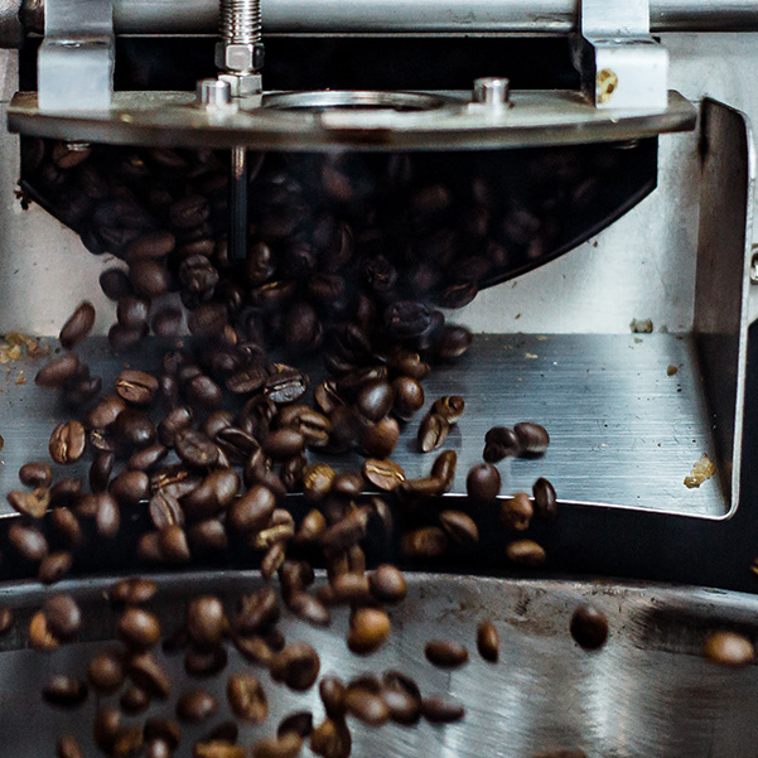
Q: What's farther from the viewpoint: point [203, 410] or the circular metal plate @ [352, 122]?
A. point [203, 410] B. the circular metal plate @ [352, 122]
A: A
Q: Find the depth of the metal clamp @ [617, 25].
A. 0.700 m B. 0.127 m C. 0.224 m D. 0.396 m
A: A
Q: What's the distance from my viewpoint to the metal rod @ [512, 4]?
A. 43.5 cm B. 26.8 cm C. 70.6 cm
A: C
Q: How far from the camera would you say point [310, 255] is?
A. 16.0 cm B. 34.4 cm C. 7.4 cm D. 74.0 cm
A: D
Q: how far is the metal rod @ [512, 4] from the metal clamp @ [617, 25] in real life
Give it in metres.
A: 0.031 m.
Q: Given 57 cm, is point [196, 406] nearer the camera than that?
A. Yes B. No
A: B
